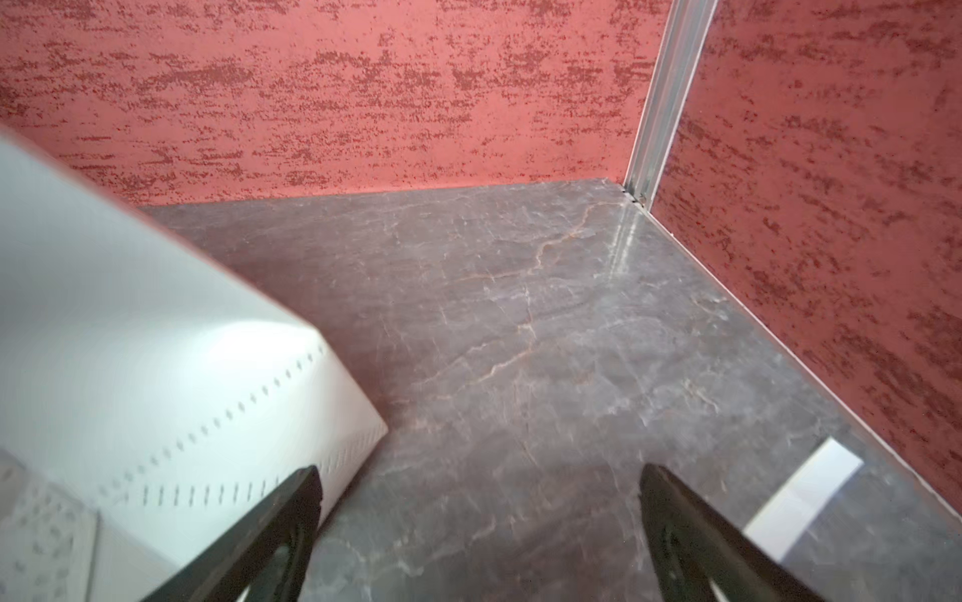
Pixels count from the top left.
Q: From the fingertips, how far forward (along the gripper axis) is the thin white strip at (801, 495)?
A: 5.1 cm
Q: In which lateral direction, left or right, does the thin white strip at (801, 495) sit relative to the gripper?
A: right
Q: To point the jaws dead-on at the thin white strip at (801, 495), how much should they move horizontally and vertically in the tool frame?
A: 16.8 cm to the right, then 7.7 cm down
